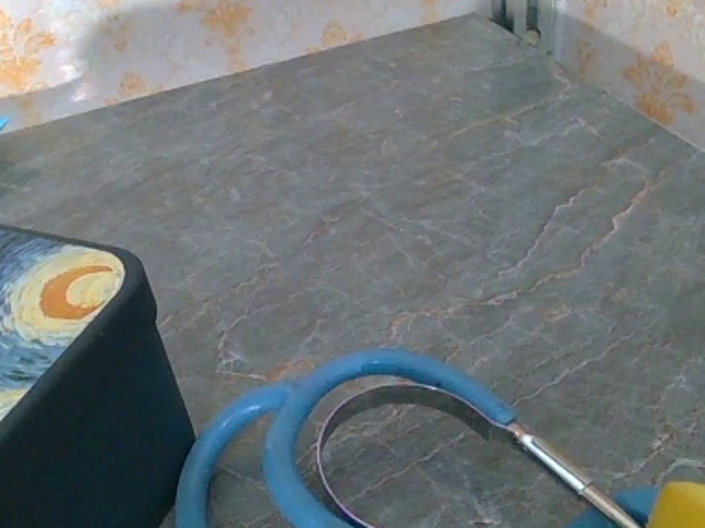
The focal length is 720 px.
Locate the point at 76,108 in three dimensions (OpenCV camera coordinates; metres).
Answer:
(-0.183, -0.104, 0.461)

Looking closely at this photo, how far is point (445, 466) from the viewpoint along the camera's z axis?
0.697ft

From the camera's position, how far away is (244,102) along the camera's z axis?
41.5 centimetres

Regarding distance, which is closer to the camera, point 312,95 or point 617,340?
point 617,340

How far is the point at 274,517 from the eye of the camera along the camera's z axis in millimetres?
203

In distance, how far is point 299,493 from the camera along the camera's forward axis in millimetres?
177

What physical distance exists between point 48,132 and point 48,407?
311 mm

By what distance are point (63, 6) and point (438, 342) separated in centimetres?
33.3

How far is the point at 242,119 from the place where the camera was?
40.0 centimetres

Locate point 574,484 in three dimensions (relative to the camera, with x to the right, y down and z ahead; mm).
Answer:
(53, 53, 181)

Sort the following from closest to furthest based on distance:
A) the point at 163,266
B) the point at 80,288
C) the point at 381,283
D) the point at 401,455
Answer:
the point at 80,288 → the point at 401,455 → the point at 381,283 → the point at 163,266

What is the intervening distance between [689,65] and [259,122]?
0.24 meters

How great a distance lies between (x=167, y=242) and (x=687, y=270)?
206 mm

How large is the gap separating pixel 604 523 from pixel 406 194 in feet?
0.57

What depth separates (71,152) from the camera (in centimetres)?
38.9

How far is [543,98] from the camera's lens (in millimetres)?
381

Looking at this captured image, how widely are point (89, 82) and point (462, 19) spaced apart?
249 millimetres

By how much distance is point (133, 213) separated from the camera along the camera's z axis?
0.33 metres

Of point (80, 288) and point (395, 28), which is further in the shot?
point (395, 28)

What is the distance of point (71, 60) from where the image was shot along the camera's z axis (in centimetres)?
44.9

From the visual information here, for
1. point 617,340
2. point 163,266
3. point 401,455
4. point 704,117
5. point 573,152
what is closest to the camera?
point 401,455

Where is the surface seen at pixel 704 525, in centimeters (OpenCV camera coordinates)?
(4.0, 3.0, 8.7)

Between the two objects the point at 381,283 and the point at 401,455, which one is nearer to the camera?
the point at 401,455
